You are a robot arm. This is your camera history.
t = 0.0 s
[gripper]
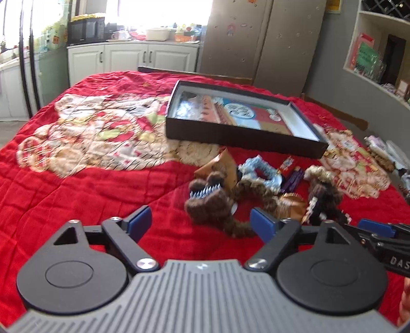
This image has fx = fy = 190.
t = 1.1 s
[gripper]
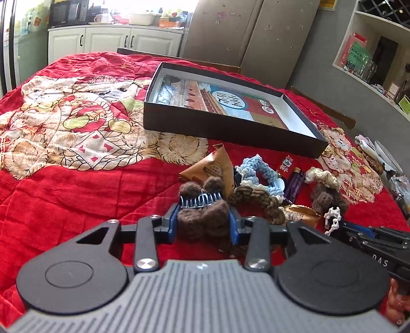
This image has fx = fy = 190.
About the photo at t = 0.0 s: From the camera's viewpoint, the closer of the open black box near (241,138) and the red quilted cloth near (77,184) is the red quilted cloth.
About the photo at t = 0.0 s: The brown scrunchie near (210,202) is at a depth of 7.2 inches.
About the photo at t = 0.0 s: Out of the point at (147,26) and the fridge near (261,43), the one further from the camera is the point at (147,26).
